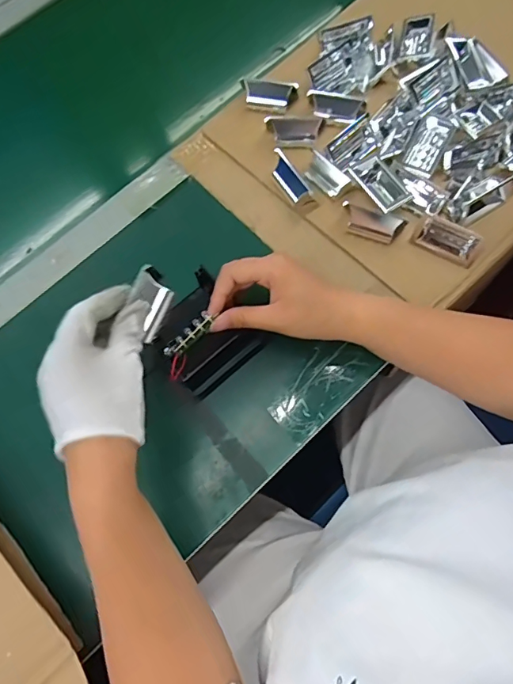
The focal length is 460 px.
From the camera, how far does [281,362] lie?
482 mm

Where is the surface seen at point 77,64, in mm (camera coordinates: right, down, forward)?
(-356, -551, 916)

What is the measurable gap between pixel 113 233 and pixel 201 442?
0.808 ft

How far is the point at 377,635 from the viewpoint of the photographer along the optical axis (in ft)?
0.802

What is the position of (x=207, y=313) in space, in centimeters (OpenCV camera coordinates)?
(-4.2, -2.4, 38.8)

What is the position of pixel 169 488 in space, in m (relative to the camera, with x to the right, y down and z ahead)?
(-0.089, 0.150, 0.472)

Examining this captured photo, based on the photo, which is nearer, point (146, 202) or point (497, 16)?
point (146, 202)

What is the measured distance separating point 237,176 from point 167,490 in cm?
34.5

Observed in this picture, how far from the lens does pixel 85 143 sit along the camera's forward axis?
1081 mm

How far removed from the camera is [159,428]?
0.469 m

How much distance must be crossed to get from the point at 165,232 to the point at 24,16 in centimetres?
41.3

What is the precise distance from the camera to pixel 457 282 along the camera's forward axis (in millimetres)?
461

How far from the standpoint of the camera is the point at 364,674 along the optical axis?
231 mm

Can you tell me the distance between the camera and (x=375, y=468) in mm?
589

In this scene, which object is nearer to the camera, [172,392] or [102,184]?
[172,392]

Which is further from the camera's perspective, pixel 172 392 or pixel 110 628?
pixel 172 392

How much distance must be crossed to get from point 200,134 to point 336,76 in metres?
0.173

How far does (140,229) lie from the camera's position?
508mm

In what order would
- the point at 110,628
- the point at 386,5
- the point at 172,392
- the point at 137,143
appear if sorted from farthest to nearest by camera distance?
the point at 137,143, the point at 386,5, the point at 172,392, the point at 110,628

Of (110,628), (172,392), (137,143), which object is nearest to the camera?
(110,628)

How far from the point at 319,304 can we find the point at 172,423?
20.1 centimetres

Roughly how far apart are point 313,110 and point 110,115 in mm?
684

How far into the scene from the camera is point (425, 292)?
0.457 metres
